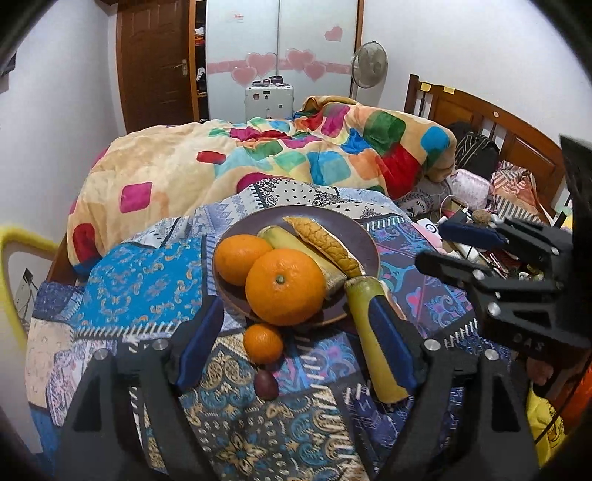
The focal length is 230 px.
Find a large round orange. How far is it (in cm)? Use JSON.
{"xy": [284, 288], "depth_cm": 16.8}
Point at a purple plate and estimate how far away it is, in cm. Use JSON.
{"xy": [350, 232], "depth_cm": 29.7}
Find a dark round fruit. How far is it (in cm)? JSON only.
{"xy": [266, 384], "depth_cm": 15.7}
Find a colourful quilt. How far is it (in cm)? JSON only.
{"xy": [152, 174], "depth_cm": 49.0}
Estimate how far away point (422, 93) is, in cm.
118.2
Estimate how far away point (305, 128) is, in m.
0.975
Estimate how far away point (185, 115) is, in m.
2.013
